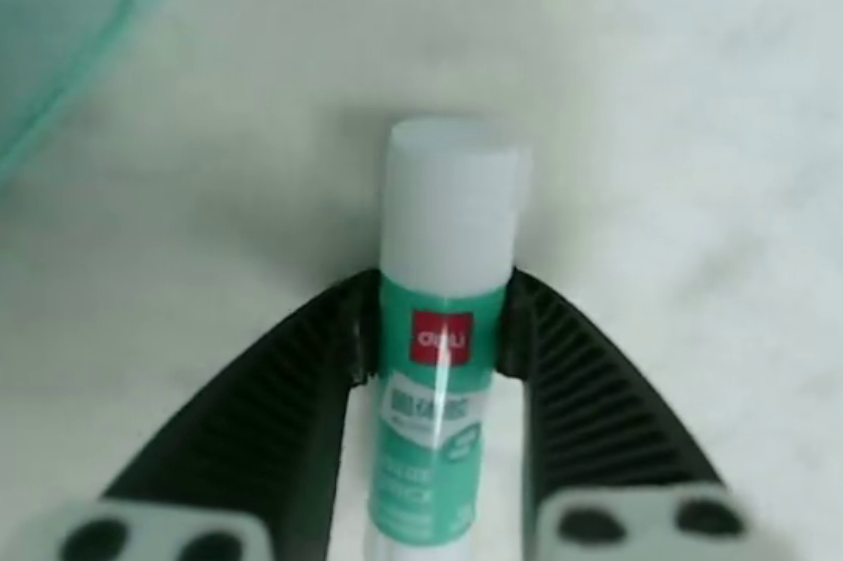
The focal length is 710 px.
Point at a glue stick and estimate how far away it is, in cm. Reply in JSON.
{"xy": [444, 203], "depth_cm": 11.7}
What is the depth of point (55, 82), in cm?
12.3
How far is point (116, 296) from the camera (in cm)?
13.5
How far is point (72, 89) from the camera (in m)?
0.123
